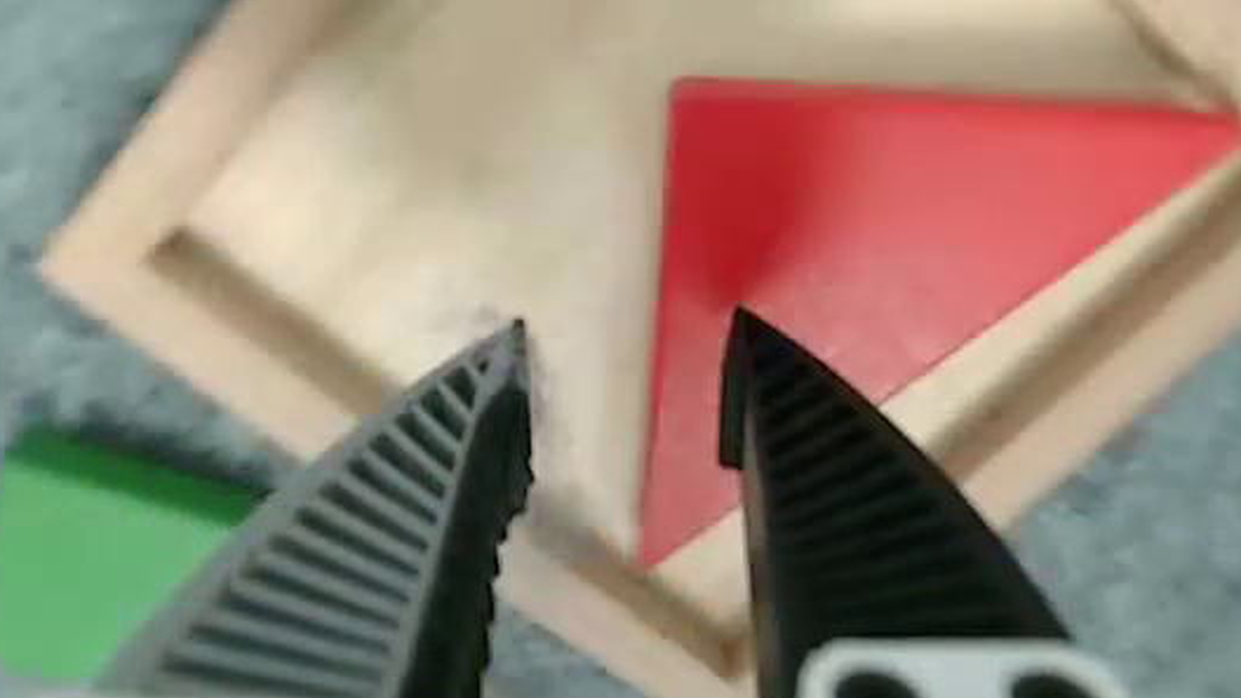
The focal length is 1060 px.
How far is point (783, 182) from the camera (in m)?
0.140
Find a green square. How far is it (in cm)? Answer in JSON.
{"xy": [97, 532], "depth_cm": 14.8}
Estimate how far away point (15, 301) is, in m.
0.150
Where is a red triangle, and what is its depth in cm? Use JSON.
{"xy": [882, 224], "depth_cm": 14.1}
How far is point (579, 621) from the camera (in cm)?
16.7
